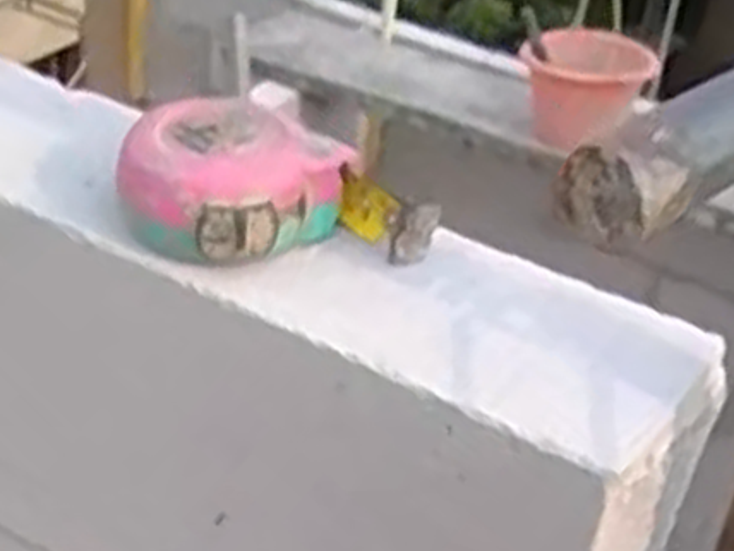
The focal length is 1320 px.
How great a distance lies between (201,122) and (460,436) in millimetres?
163

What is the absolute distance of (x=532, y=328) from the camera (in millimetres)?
487

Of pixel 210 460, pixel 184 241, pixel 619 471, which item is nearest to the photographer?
pixel 619 471

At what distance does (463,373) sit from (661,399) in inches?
2.64

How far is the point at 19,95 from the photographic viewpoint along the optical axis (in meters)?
0.613

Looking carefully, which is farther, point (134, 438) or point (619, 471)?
point (134, 438)

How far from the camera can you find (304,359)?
0.485 meters

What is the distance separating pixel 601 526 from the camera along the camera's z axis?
44.3 cm

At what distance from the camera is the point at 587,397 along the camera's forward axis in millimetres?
455

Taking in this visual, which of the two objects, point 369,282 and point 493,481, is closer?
point 493,481

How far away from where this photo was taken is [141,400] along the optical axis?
1.862 ft

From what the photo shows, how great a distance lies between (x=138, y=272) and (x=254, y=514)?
11.5 centimetres

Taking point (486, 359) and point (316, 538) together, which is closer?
point (486, 359)

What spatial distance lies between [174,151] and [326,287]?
0.077 metres

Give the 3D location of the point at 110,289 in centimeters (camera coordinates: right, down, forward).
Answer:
(-10.3, 0.5, 52.8)

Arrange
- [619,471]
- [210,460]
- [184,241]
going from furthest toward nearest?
[210,460]
[184,241]
[619,471]

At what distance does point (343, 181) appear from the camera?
522 mm

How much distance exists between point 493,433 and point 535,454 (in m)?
0.016

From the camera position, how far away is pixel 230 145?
1.675 ft

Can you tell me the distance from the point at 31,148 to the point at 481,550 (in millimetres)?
264

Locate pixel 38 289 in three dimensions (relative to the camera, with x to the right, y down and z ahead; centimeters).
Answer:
(-14.1, 0.5, 56.1)

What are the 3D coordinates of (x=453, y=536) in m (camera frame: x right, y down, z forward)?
(0.031, 0.094, 0.476)

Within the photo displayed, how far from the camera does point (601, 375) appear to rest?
46.5 centimetres
